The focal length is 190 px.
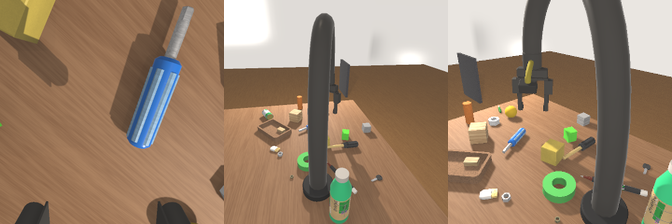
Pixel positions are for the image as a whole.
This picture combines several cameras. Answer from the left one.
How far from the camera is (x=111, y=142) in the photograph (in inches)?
7.22

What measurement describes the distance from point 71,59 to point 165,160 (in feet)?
0.431

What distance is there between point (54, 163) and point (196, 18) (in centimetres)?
18.2

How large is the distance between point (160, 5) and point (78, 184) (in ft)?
0.594

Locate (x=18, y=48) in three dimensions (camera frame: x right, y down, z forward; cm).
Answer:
(-7.9, -5.4, 15.8)

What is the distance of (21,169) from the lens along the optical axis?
187mm

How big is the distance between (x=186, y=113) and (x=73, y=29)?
126 mm

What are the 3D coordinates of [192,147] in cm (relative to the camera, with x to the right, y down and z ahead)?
(7.8, 3.4, 18.8)

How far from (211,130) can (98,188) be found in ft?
0.412

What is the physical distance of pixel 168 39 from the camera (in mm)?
162

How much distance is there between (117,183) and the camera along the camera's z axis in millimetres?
195

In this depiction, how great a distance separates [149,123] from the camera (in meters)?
0.156

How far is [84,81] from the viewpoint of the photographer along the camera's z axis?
168mm

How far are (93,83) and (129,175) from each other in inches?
3.92

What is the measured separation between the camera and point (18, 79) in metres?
0.165

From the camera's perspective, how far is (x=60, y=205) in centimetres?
19.9

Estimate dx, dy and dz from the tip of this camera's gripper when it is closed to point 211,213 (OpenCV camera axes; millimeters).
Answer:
(113, 50, 99)

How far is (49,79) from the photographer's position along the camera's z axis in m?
0.166

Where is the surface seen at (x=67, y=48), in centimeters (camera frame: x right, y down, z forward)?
(-3.8, -5.4, 16.0)
